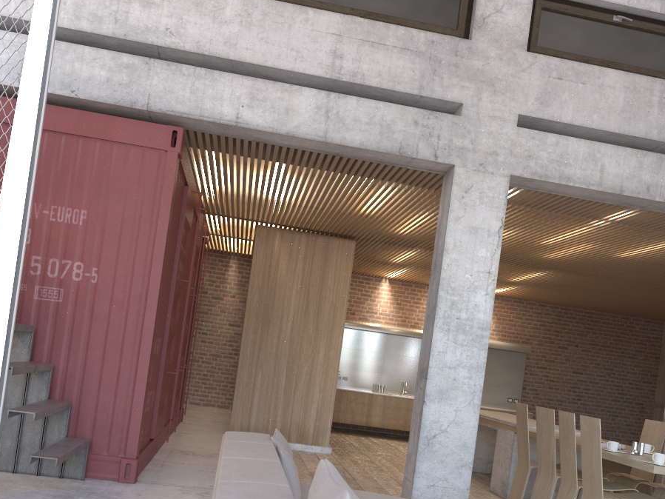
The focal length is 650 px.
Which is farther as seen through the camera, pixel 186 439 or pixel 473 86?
pixel 186 439

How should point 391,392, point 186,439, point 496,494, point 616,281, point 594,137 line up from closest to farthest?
point 594,137 < point 496,494 < point 186,439 < point 616,281 < point 391,392

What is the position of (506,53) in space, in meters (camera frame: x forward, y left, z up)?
(6.25, -1.57, 1.74)

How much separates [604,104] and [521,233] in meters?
2.30

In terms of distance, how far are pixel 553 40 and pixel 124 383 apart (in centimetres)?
502

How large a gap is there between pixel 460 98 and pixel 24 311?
4.24m

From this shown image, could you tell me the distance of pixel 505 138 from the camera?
6.13 metres

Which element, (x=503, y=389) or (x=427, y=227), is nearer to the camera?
(x=427, y=227)

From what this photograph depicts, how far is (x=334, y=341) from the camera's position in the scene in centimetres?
954

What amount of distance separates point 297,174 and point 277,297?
2.95 m

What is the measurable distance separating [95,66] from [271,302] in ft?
15.0

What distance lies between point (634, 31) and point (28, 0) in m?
5.44

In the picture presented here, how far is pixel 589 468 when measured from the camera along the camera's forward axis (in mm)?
5380

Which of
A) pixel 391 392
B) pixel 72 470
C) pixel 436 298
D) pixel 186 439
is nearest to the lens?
pixel 72 470

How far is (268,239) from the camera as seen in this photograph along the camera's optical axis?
31.6ft

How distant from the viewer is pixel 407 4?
6.29 meters

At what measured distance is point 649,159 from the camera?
6306 mm

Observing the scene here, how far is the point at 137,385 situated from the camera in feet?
17.8

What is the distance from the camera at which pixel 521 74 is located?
20.5 feet

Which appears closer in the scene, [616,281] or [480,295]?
[480,295]

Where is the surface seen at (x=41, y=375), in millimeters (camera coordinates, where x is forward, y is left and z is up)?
(5244, 2409, -1034)

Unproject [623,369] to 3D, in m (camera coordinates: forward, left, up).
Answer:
(14.36, -6.50, -2.67)

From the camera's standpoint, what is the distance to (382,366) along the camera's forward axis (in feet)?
43.2
